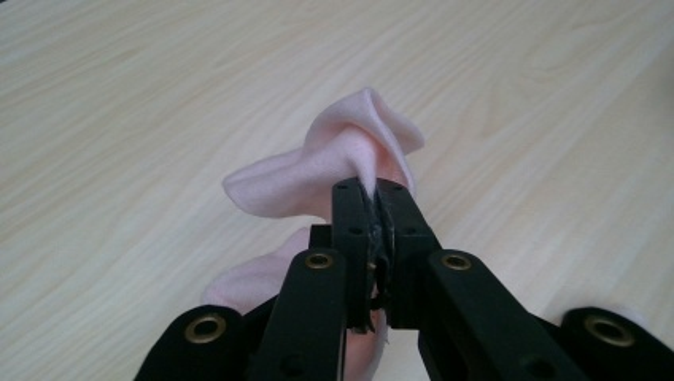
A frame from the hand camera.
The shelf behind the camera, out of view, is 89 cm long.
Q1. I want to know how far the soft pink fleece cloth at <334, 170> is from the camera. Spell it out.
A1. thirteen centimetres

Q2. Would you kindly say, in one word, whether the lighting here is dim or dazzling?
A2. Dim

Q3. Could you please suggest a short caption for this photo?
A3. Gripper holding a pink cloth

Q4. Let me know the depth of the surface at <453, 69>. Spell it out.
A4. thirty centimetres

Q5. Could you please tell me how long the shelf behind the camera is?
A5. 89 cm

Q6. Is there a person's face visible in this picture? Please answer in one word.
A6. No

